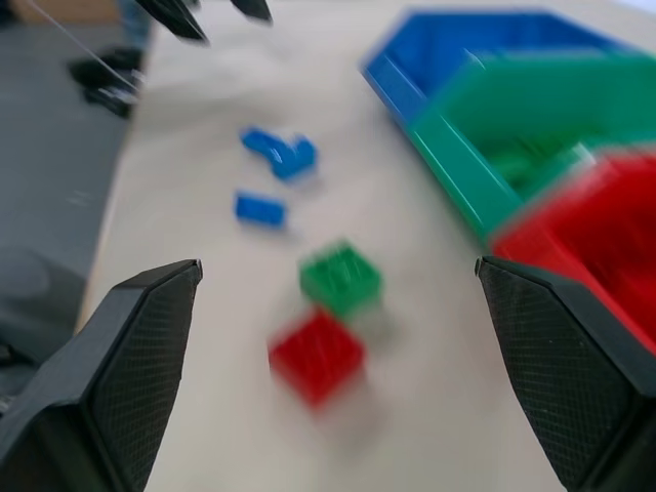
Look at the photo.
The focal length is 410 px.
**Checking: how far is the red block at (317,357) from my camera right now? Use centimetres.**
16.5

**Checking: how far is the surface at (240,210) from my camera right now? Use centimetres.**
24.8

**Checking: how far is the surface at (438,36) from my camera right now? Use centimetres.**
35.0

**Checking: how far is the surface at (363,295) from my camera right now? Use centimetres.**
20.0

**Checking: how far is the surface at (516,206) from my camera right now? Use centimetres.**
20.1

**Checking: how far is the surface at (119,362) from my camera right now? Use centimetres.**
6.1

